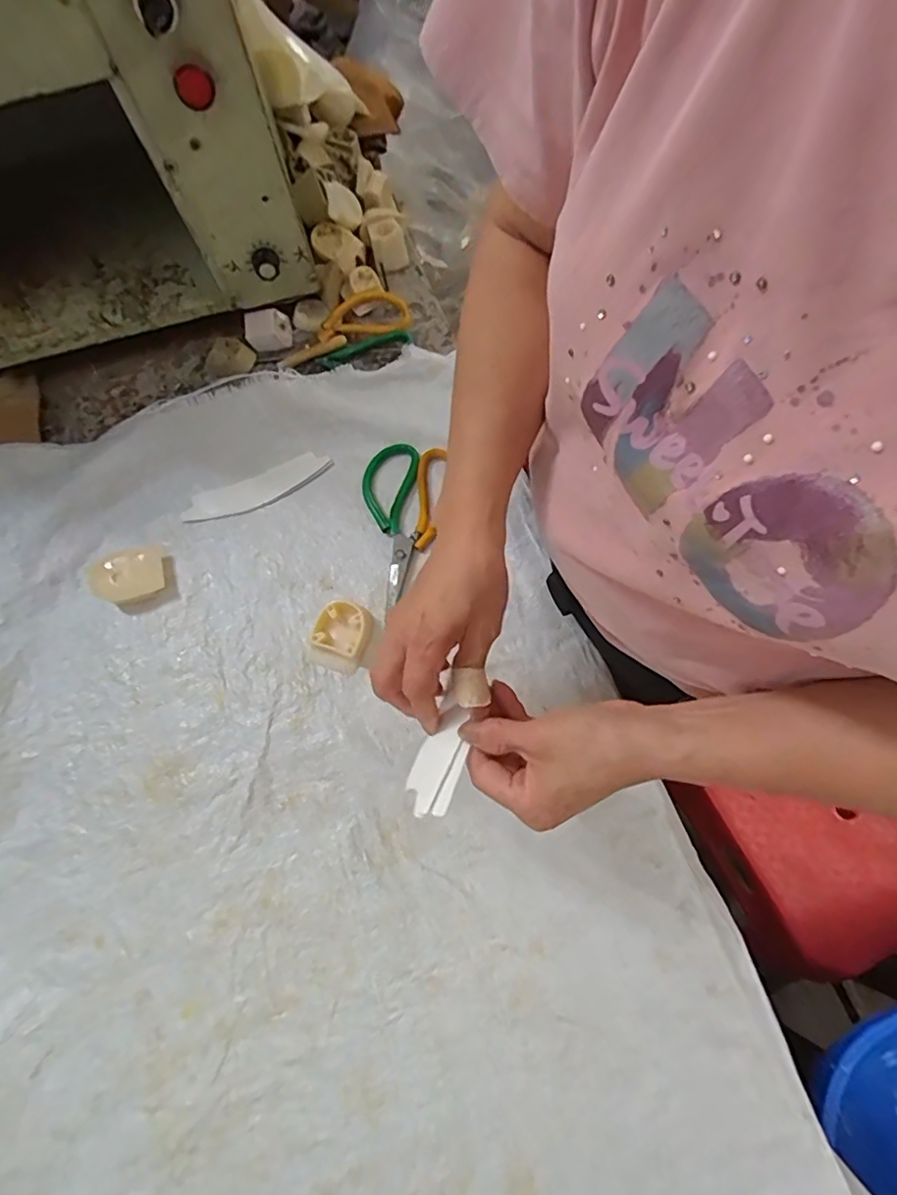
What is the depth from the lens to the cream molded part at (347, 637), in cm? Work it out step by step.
Opposite edges: (353, 603), (332, 670)
True size parallel to the image plane ≈ 6.5 cm
Size in pixels = sqrt((353 - 332)^2 + (670 - 603)^2) = 70 px
Focal length ≈ 560 px
Distance = focal length * true size / size in pixels = 560 * 6.5 / 70 = 52.0 cm
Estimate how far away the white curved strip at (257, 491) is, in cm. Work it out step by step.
Opposite edges: (182, 519), (331, 462)
True size parallel to the image plane ≈ 16.5 cm
Size in pixels = sqrt((331 - 182)^2 + (519 - 462)^2) = 160 px
Distance = focal length * true size / size in pixels = 560 * 16.5 / 160 = 57.8 cm
